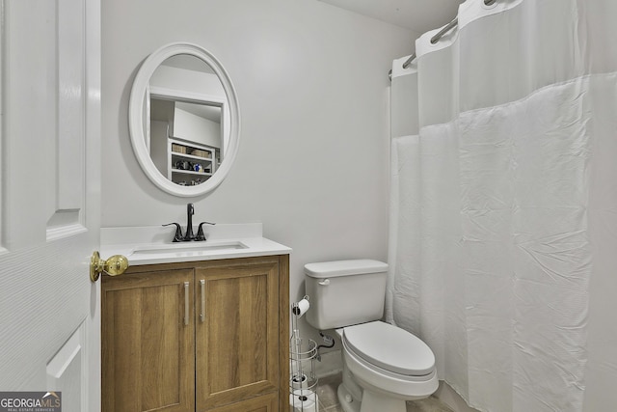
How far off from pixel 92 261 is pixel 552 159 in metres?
1.49

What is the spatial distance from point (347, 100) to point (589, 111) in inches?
51.2

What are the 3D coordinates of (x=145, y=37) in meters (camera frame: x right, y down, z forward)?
(-0.84, -0.87, 1.49)

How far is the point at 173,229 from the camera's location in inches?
60.4

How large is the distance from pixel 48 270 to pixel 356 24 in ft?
7.33

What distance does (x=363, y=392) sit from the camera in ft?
4.85

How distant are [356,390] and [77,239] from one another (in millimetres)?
1630

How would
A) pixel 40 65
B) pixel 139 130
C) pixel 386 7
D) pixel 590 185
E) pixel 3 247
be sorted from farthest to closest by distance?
pixel 386 7 > pixel 139 130 > pixel 590 185 > pixel 40 65 > pixel 3 247

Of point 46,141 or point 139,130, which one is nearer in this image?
point 46,141

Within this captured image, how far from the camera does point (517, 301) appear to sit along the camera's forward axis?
121 centimetres

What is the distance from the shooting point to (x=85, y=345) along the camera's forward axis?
0.56 metres

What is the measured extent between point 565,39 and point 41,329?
163cm

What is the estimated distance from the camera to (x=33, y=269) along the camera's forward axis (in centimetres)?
33

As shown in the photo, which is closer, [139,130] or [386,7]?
[139,130]

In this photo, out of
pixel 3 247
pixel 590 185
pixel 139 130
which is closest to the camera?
pixel 3 247

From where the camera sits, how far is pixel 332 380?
1878 mm

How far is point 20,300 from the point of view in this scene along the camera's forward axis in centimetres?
31

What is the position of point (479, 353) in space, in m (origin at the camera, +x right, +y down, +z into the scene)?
(0.81, 0.70, 1.37)

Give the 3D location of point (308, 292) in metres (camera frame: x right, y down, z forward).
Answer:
(0.00, 0.53, 1.77)

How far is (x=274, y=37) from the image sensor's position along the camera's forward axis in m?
1.77

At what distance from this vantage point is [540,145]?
113cm

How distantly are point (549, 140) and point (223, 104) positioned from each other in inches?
61.0

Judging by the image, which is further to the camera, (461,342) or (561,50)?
(461,342)
